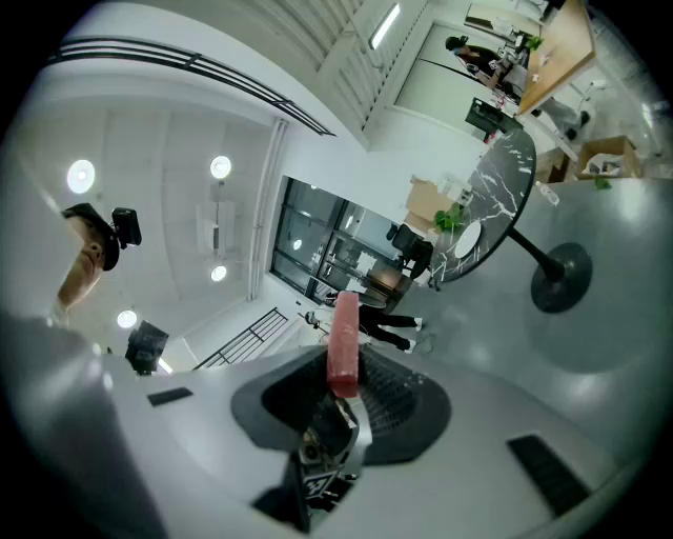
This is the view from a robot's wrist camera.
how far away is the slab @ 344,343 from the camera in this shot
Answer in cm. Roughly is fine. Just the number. 10
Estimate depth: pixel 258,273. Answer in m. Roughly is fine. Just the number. 5.43
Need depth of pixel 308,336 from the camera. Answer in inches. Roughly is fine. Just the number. 198
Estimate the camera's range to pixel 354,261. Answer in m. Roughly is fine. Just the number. 4.36
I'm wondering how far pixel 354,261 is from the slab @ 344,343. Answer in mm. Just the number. 4286
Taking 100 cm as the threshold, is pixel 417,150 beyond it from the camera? yes
